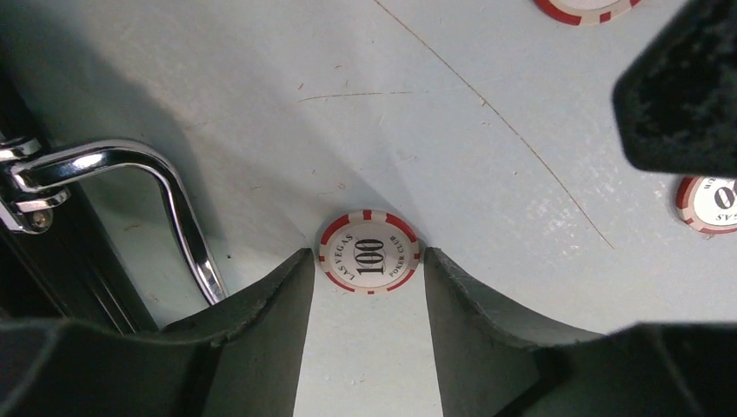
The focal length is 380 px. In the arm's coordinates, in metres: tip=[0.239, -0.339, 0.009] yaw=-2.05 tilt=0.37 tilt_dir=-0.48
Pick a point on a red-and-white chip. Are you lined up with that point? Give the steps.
Red-and-white chip: at (369, 243)
Going straight down, the gripper lands at: (365, 253)
Gap right in the image ≈ 0.003 m
Gap up in the image ≈ 0.006 m
Image right, in the arm's axes = (cos(yaw), sin(yaw)) = (cos(-2.05), sin(-2.05)) = (-0.461, -0.887)
Image up, in the arm's axes = (-sin(yaw), cos(yaw)) = (0.887, -0.461)
Move = gap right × image right + gap up × image up = 0.003 × (-0.461, -0.887) + 0.006 × (0.887, -0.461) = (0.004, -0.005) m
Goal = tip + move = (0.239, -0.339) + (0.004, -0.005) = (0.243, -0.344) m
Length of the move = √(0.004² + (-0.005)²) = 0.006 m
Lined up (within 0.02 m)? 0.006 < 0.02, so yes
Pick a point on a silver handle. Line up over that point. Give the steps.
Silver handle: at (42, 174)
Going straight down, the gripper lands at: (365, 253)
Gap right in the image ≈ -0.087 m
Gap up in the image ≈ 0.048 m
Image right, in the arm's axes = (cos(yaw), sin(yaw)) = (cos(-2.05), sin(-2.05)) = (-0.461, -0.887)
Image up, in the arm's axes = (-sin(yaw), cos(yaw)) = (0.887, -0.461)
Move = gap right × image right + gap up × image up = -0.087 × (-0.461, -0.887) + 0.048 × (0.887, -0.461) = (0.083, 0.055) m
Goal = tip + move = (0.239, -0.339) + (0.083, 0.055) = (0.322, -0.284) m
Length of the move = √(0.083² + 0.055²) = 0.100 m
Lined up before moving (within 0.02 m)? 0.100 ≥ 0.02, so no
